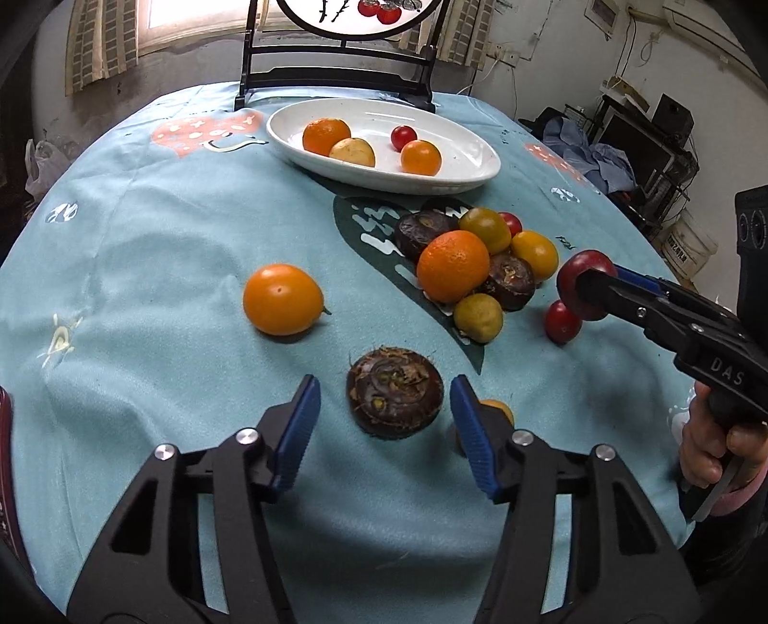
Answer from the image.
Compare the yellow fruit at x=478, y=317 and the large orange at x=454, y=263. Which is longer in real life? the large orange
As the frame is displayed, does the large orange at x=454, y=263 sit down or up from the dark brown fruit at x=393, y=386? up
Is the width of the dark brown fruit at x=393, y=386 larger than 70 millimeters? no
